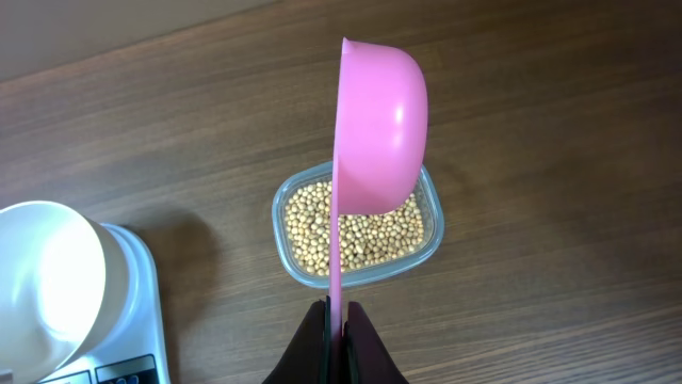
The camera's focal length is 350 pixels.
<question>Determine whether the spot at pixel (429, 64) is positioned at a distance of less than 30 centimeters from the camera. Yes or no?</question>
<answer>no</answer>
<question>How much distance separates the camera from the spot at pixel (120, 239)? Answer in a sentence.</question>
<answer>In this image, the depth of the spot at pixel (120, 239) is roughly 38.1 centimeters.</answer>
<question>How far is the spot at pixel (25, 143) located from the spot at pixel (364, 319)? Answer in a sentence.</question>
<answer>A string stretched from the spot at pixel (25, 143) to the spot at pixel (364, 319) would measure 59.7 centimeters.</answer>
